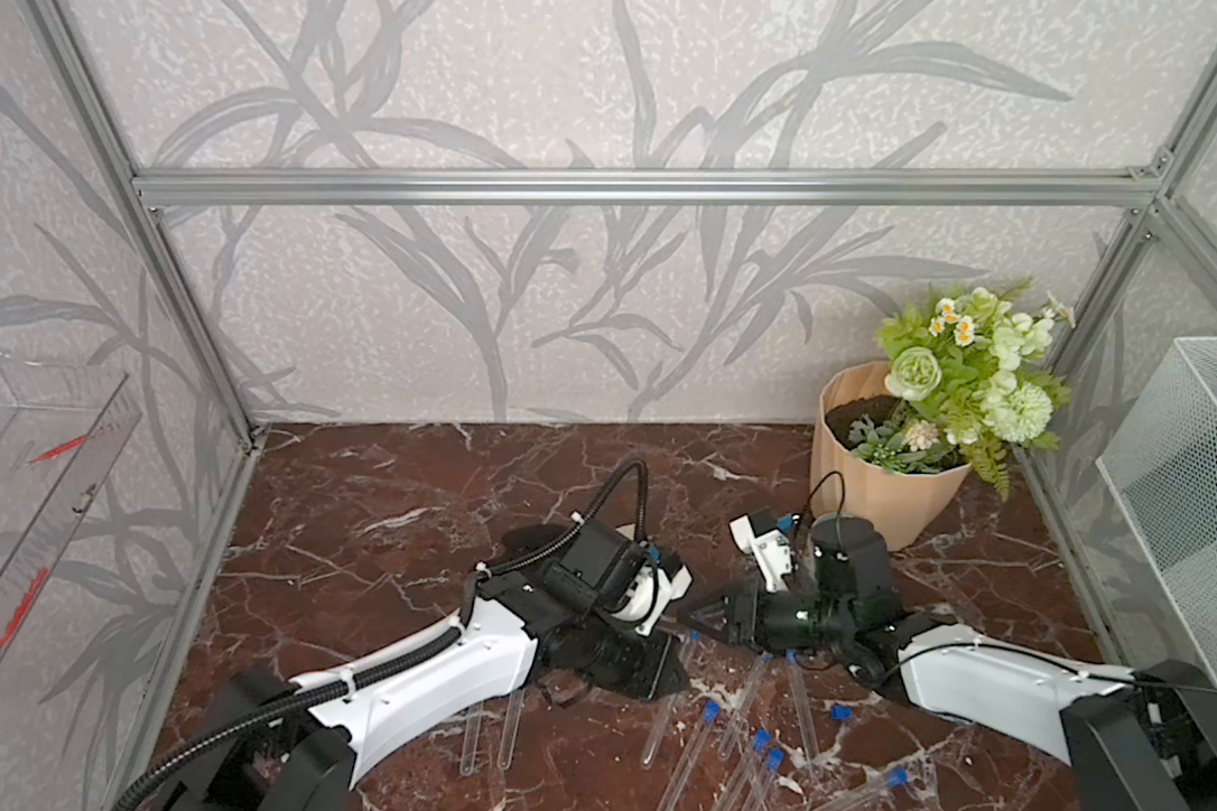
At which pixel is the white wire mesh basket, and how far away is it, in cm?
(1192, 491), 99.2 cm
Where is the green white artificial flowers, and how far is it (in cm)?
(955, 406), 88.2 cm
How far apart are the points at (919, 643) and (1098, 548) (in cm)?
62.8
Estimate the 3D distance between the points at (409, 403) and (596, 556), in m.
0.65
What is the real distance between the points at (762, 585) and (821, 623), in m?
0.07
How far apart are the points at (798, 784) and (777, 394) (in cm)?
58.4
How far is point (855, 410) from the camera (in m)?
1.09
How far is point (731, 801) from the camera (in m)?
0.87
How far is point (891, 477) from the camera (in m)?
0.94
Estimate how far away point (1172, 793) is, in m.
0.47
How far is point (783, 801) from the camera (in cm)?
88.0
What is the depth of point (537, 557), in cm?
69.9
